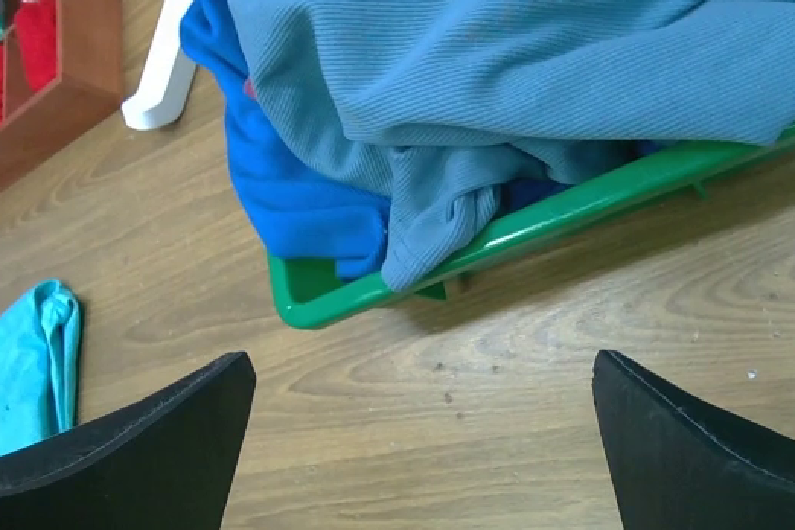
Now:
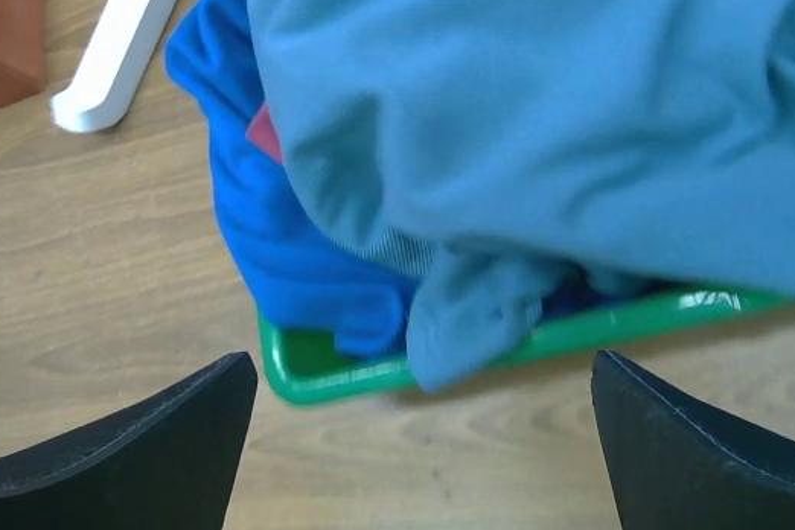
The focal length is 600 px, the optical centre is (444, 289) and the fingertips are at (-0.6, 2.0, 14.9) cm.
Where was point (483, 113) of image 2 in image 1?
[403, 11]
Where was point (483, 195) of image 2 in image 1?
[404, 84]
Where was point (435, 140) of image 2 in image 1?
[362, 42]
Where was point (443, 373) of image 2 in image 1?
[410, 276]
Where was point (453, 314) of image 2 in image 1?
[420, 219]
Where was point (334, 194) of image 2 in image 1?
[309, 123]
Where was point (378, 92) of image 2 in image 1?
[308, 8]
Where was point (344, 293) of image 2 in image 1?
[333, 219]
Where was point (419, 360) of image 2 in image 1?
[390, 268]
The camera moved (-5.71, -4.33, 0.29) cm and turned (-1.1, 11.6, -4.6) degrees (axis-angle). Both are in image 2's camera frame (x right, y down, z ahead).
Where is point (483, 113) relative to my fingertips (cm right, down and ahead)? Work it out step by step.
In image 1: (403, 11)
Lens distortion: small
With the camera's turn undone = (403, 11) rotated by (1.1, -11.6, 4.6) degrees = (301, -20)
Parallax in x = 301 - 483 = -182 px
Pixels from centre = 301 - 444 = -143 px
Depth = (focal length * move right - pixels from centre * move ahead) / parallax = (600 * (-5.71) - (-143) * 0.29) / (-182) = (-3426 - (-41.47)) / (-182) = -3384.53 / (-182) = 18.6 cm
Right of the camera = (x - centre x) * depth / focal length = (483 - 444) * 18.6 / 600 = 1.2 cm
Down from the camera = (y - centre y) * depth / focal length = (113 - 289) * 18.6 / 600 = -5.5 cm
Offset = (right, down, depth) - fingertips = (1.2, -5.5, 18.6) - (-0.6, 2.0, 14.9) = (1.8, -7.5, 3.7) cm
Between the fingers? no
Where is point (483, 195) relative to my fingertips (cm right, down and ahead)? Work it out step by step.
In image 1: (404, 84)
Lens distortion: small
With the camera's turn undone = (404, 84) rotated by (1.1, -11.6, 4.6) degrees = (296, 57)
Parallax in x = 296 - 483 = -187 px
Pixels from centre = 296 - 444 = -148 px
Depth = (focal length * move right - pixels from centre * move ahead) / parallax = (600 * (-5.71) - (-148) * 0.29) / (-187) = (-3426 - (-42.92)) / (-187) = -3383.08 / (-187) = 18.1 cm
Right of the camera = (x - centre x) * depth / focal length = (483 - 444) * 18.1 / 600 = 1.2 cm
Down from the camera = (y - centre y) * depth / focal length = (195 - 289) * 18.1 / 600 = -2.8 cm
Offset = (right, down, depth) - fingertips = (1.2, -2.8, 18.1) - (-0.6, 2.0, 14.9) = (1.8, -4.8, 3.2) cm
Between the fingers? no
